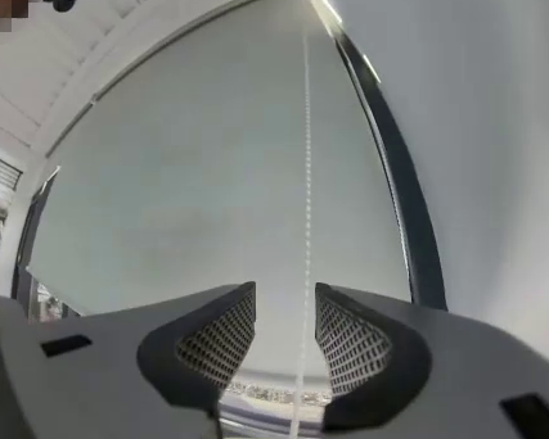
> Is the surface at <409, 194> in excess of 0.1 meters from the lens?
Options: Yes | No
Yes
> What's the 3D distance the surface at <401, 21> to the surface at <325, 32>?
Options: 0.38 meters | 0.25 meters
0.38 meters
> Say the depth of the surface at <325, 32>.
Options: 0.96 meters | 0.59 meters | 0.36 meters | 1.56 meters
0.36 meters
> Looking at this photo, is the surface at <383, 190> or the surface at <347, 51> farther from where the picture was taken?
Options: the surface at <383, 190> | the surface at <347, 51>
the surface at <347, 51>
